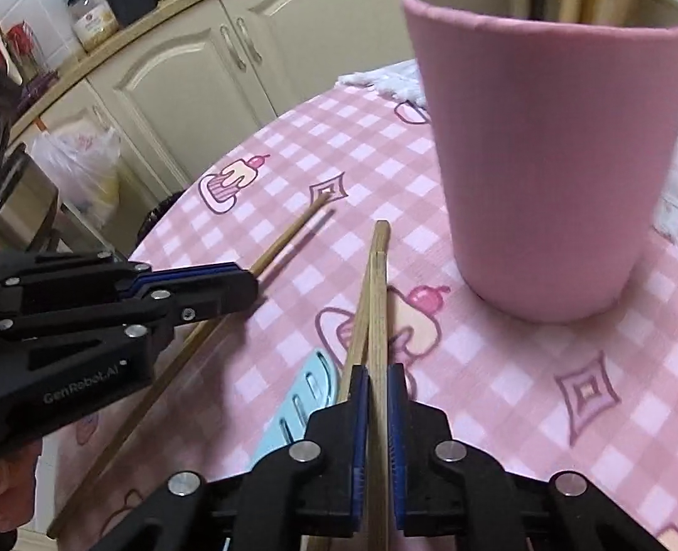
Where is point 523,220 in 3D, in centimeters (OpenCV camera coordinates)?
(4.9, -1.5, 9.4)

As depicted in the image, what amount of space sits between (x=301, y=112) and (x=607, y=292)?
24.1cm

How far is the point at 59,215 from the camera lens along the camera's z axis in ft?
2.623

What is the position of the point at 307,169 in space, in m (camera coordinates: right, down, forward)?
(-0.020, -0.063, 0.226)

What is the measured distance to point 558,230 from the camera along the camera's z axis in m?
0.090

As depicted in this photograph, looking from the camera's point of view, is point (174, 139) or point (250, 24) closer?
point (250, 24)

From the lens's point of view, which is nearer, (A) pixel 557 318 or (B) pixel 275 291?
(A) pixel 557 318

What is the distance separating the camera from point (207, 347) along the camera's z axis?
0.176 meters

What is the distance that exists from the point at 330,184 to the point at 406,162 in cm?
4.3

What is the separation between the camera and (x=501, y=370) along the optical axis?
0.126m

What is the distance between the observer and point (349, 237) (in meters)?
0.185

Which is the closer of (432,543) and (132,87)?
(432,543)

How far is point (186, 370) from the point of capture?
0.173 m

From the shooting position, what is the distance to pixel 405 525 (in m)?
0.064

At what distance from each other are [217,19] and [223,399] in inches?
38.13

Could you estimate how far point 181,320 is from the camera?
0.142 metres

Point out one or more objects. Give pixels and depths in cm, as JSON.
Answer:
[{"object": "pink cup", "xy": [550, 144], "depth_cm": 7.0}, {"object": "light blue slotted utensil", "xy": [299, 401], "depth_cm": 14.3}]

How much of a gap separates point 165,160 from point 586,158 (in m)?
1.210
